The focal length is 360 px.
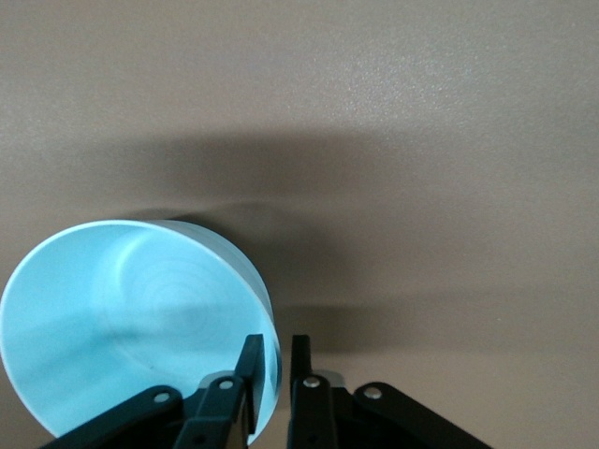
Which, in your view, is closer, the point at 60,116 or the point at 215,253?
the point at 215,253

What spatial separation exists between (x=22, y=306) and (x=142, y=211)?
2.59 inches

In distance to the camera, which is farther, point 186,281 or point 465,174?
point 186,281

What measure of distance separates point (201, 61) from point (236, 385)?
138mm

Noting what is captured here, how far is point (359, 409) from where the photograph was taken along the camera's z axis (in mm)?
109

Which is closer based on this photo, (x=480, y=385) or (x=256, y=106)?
(x=256, y=106)

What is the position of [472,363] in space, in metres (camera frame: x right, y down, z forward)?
(0.089, 0.072, 0.189)

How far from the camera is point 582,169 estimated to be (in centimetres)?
16.1

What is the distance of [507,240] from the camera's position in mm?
172

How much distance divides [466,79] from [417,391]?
15.9 cm

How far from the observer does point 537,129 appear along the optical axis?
0.521 ft

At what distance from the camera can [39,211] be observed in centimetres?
18.9

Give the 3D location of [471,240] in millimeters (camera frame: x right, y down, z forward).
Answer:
(81, 7, 173)

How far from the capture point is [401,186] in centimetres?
17.0

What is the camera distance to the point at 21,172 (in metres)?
0.18

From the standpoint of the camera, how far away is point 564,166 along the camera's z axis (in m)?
0.16

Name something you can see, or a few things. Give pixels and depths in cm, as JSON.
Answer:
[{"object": "bowl", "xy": [131, 309], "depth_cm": 19.9}]

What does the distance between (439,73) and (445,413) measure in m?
0.18
